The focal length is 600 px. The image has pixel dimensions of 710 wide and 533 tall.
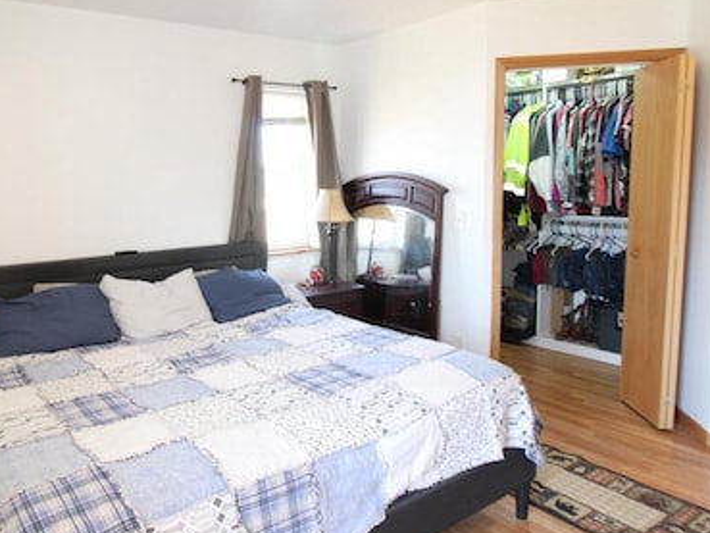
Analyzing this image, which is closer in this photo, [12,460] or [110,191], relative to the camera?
[12,460]

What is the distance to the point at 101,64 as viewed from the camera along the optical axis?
11.0 feet

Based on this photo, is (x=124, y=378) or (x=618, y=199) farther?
(x=618, y=199)

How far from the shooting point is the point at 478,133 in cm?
373

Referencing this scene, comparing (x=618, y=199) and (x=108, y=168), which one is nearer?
(x=108, y=168)

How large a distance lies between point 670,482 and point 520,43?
8.00ft

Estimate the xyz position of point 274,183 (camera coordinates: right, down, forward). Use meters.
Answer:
(-0.61, -0.61, 4.31)

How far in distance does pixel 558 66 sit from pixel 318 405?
2.58 meters

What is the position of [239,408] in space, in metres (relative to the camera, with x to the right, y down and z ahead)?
(-0.42, 0.51, 2.10)

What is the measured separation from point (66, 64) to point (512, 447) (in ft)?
9.93

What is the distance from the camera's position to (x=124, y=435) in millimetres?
1850

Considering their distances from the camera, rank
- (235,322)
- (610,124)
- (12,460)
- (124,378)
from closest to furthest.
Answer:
1. (12,460)
2. (124,378)
3. (235,322)
4. (610,124)

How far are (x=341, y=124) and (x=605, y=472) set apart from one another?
9.71ft

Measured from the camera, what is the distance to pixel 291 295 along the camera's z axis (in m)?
3.71

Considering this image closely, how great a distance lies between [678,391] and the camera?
12.0 feet

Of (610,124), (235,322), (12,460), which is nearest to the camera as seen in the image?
(12,460)

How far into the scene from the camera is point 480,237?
12.5ft

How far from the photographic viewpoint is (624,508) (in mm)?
2731

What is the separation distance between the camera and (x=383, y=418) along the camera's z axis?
2072 mm

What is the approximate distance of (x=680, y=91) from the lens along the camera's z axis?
325 cm

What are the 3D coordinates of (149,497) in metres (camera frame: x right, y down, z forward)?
(-0.55, 0.61, 1.53)

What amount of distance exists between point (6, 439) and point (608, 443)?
2.94 m

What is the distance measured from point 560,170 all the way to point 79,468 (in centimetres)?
388
